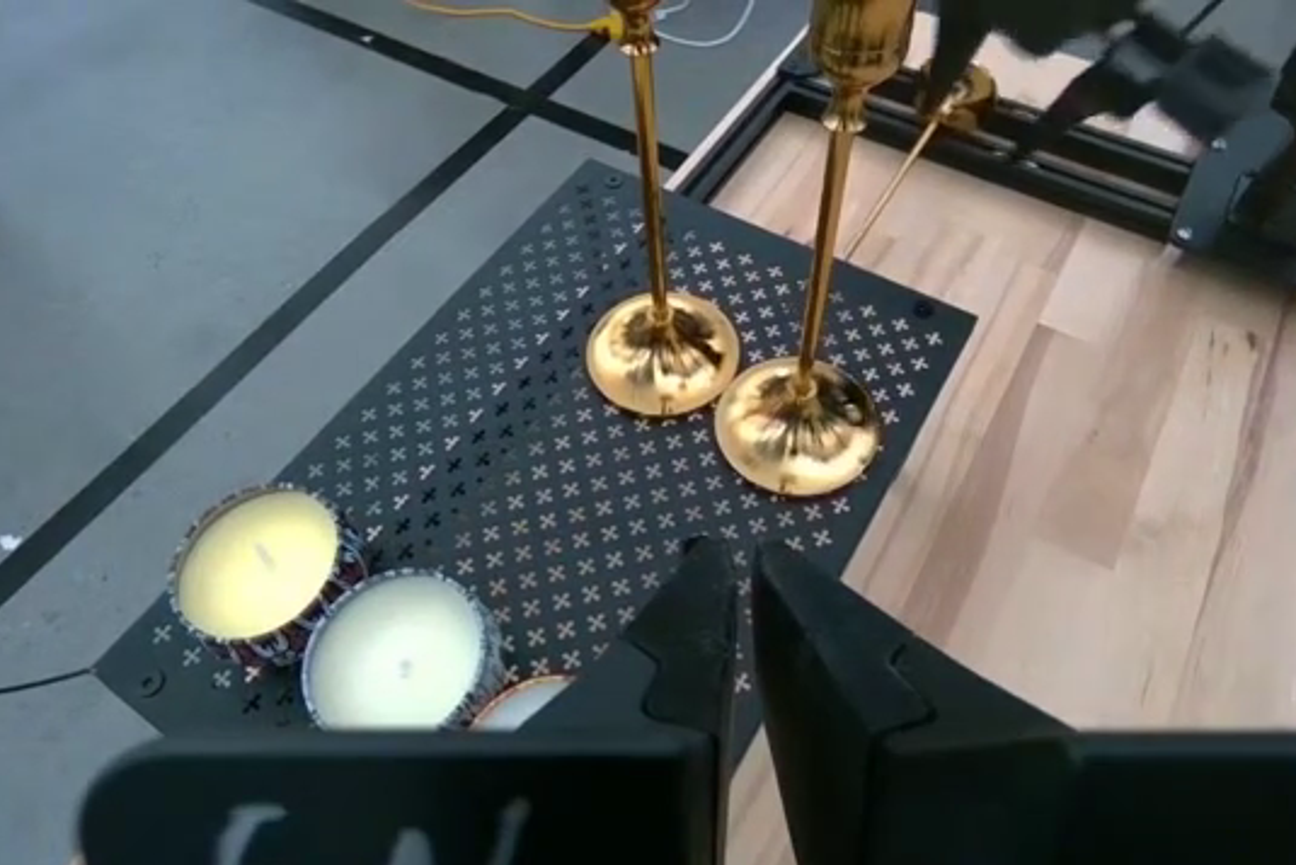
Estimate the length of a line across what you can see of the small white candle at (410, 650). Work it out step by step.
Actual size ≈ 6.1 cm
Edges: (308, 650), (492, 650)
Size in pixels = 492 − 308 = 184 px
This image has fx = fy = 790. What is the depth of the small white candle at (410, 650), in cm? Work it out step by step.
Depth = focal length × actual size / size in pixels = 790 × 6.1 / 184 = 26.2 cm
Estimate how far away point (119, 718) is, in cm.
121.5
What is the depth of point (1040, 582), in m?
0.435
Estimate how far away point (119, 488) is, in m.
1.427
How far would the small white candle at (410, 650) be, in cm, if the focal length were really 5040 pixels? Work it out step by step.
Depth = focal length × actual size / size in pixels = 5040 × 6.1 / 184 = 167.1 cm
